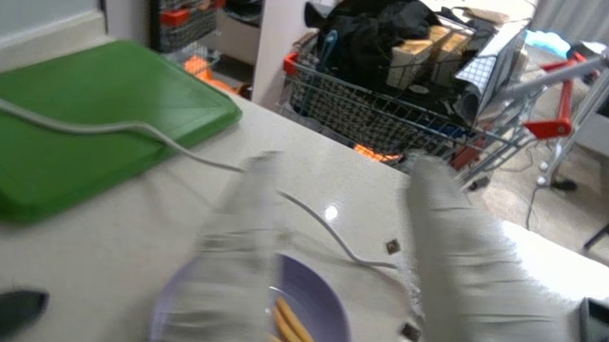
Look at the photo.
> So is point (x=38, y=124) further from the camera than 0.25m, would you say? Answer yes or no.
yes
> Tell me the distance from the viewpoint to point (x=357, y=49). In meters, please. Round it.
Roughly 1.13m.
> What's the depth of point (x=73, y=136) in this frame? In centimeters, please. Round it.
Approximately 60cm.
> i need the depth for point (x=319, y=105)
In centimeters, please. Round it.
Estimated at 124cm.
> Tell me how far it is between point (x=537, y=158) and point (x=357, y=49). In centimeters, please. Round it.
They're about 177cm apart.
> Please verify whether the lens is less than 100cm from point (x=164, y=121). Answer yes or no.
yes
